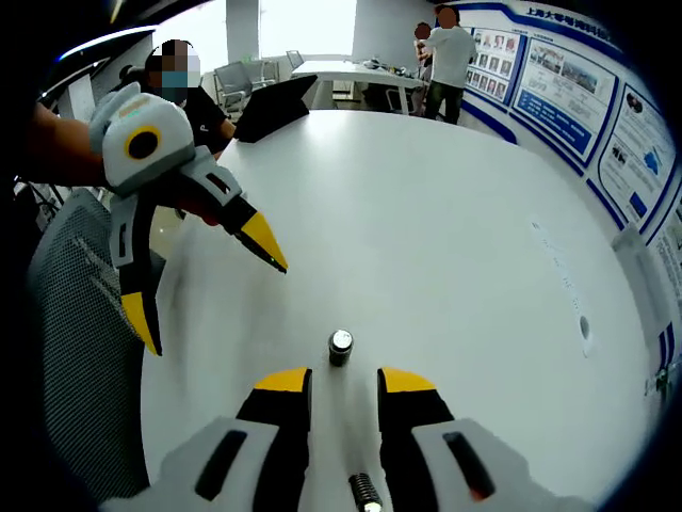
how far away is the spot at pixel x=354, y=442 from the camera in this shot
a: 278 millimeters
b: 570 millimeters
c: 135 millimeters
c

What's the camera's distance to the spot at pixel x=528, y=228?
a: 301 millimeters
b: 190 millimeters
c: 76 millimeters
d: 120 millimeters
a

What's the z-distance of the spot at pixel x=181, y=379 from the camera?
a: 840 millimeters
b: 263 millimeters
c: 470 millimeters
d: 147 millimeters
d

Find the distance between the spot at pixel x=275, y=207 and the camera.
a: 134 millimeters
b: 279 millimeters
b

